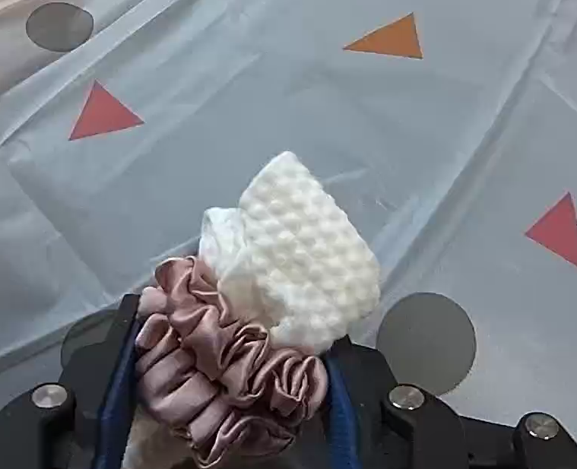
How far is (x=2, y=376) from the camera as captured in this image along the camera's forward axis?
0.128 metres

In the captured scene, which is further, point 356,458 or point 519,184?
point 519,184

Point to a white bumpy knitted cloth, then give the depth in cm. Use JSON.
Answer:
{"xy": [305, 254], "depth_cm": 10.4}

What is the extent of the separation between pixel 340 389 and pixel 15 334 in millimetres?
107

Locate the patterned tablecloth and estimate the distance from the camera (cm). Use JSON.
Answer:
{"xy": [229, 49], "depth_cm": 17.2}

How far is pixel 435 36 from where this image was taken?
0.173 meters

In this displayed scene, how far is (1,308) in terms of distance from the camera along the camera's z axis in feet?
0.437

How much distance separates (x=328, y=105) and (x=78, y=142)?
0.092 m

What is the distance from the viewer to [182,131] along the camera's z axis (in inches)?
6.22

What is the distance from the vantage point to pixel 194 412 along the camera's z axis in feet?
0.308

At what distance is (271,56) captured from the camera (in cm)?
17.0

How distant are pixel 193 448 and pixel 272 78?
0.422 feet

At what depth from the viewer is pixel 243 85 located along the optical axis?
16.5 centimetres

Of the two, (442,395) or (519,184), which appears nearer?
(442,395)

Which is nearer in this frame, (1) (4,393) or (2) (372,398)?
(2) (372,398)

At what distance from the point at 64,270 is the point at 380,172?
0.358 feet

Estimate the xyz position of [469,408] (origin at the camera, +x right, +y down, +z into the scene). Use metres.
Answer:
(0.056, 0.053, 0.128)

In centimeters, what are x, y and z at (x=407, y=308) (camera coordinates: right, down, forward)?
(3.6, 2.3, 13.8)

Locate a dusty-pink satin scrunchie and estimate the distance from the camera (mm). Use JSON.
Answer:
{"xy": [229, 375], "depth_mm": 94}

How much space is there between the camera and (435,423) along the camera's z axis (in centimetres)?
7.7
